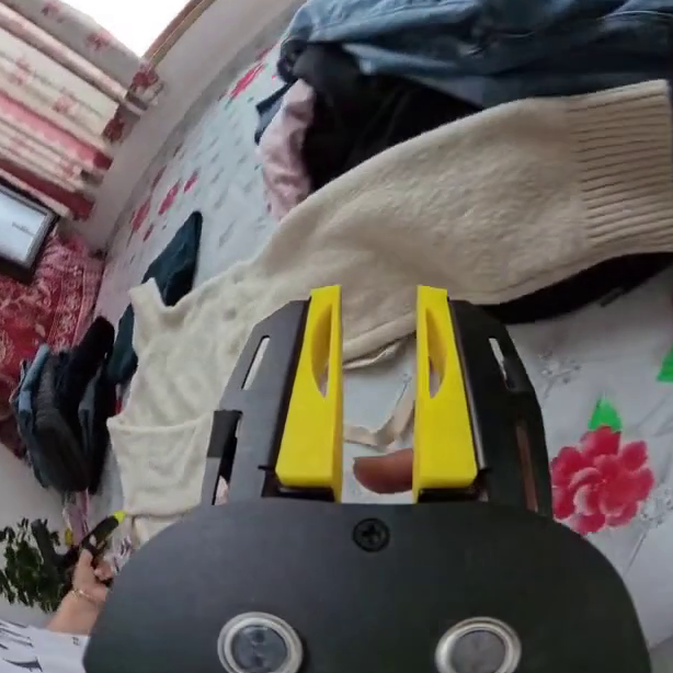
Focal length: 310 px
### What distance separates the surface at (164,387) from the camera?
About 48cm

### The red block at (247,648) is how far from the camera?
This photo doesn't show any red block.

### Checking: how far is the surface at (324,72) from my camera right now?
About 21cm

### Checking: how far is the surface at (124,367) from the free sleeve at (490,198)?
About 77cm

